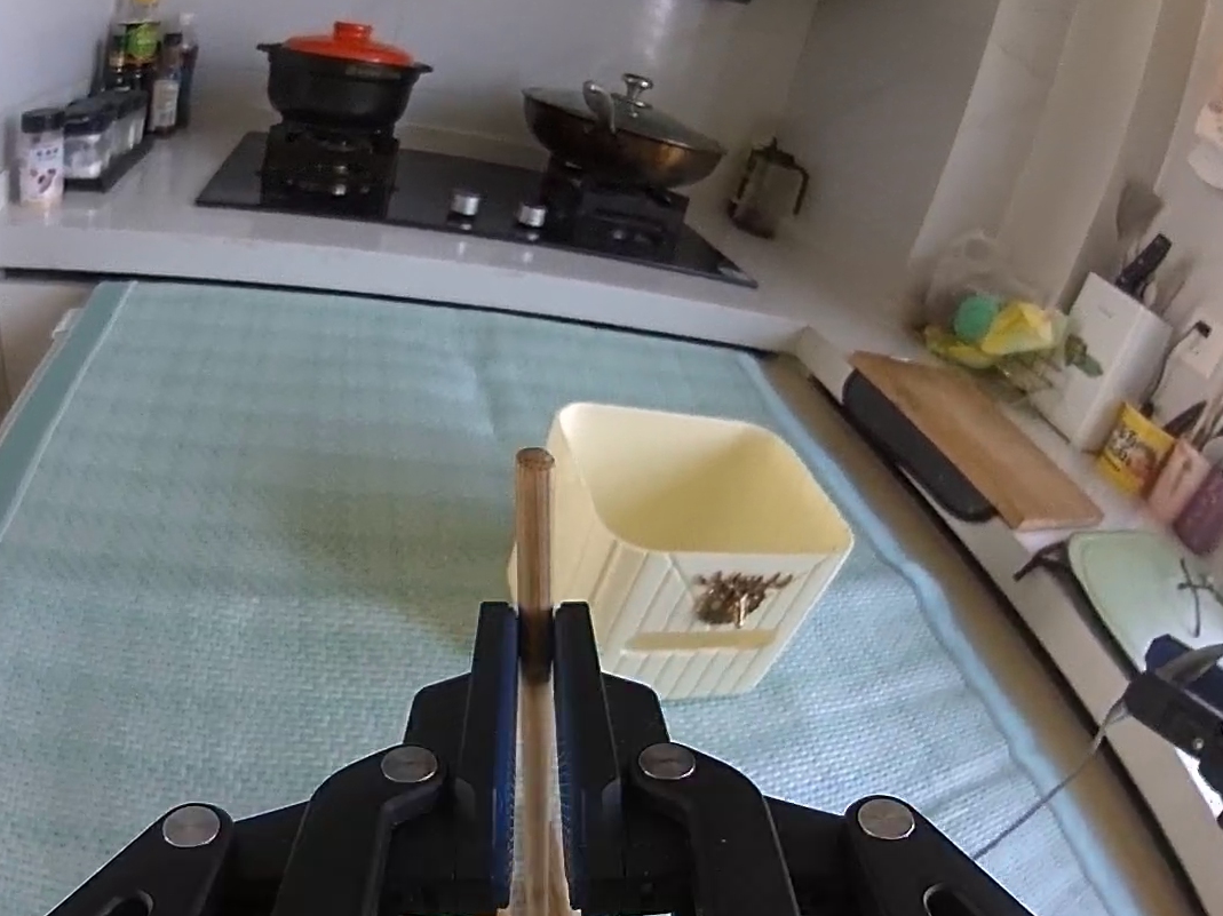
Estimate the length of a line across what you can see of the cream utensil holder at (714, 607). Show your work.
True size ≈ 17.6 cm
Opposite edges: (675, 697), (708, 417)
Apparent size = √((708 - 675)² + (697 - 417)²) = 282 px
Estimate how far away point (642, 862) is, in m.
0.063
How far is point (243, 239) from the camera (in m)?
0.672
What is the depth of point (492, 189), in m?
1.019
